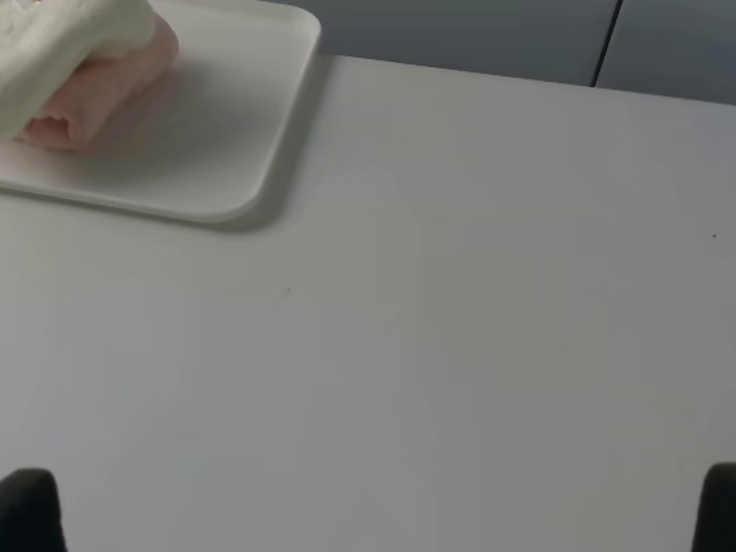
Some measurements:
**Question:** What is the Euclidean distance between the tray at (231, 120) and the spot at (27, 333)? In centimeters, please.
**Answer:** About 23.1cm, straight-line.

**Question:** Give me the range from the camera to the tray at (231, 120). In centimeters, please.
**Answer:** Maybe 60.5cm.

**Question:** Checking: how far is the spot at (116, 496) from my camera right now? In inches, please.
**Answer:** 15.3in.

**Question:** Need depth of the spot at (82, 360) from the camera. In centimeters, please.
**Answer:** It's 44.1cm away.

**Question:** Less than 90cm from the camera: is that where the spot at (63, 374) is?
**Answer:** Yes.

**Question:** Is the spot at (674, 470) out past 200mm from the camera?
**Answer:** Yes.

